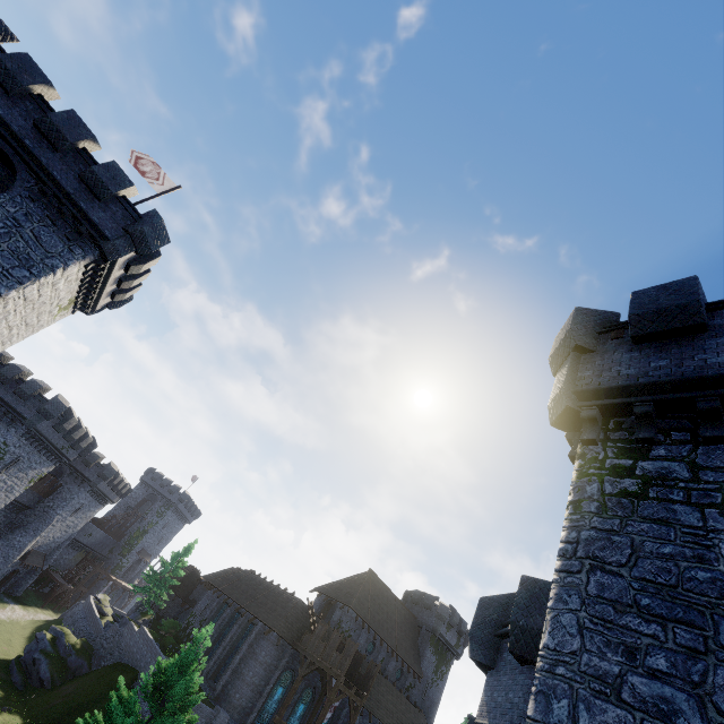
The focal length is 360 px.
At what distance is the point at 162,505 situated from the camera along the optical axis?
73188mm

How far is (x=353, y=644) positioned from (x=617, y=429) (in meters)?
29.4

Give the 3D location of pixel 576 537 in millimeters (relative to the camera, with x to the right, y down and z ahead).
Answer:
(3912, 3210, 6605)

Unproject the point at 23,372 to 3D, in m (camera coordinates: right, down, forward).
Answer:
(-32.09, 1.02, 34.28)

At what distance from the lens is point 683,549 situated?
18.2 feet

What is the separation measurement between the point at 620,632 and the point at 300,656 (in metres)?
33.3

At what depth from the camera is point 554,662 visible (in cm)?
539

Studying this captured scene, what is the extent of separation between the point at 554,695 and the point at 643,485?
376 cm

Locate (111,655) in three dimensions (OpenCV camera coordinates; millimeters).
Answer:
(-23296, 27293, 33656)

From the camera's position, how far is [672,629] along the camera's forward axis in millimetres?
4910

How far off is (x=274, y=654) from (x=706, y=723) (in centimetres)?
3532

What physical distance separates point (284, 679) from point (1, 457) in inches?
1248

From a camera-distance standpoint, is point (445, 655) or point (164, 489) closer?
point (445, 655)

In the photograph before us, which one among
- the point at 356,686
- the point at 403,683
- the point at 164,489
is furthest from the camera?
the point at 164,489

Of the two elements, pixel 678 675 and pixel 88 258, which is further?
pixel 88 258

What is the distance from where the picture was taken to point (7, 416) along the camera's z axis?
32.6 metres

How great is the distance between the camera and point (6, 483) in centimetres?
3491

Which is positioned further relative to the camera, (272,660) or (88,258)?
(272,660)

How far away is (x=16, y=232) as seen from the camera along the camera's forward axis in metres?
15.5

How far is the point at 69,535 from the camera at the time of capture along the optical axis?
169ft

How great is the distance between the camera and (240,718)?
2800 centimetres

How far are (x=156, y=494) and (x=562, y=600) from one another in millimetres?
85411

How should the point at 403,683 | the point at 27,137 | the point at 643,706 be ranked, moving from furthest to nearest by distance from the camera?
the point at 403,683
the point at 27,137
the point at 643,706
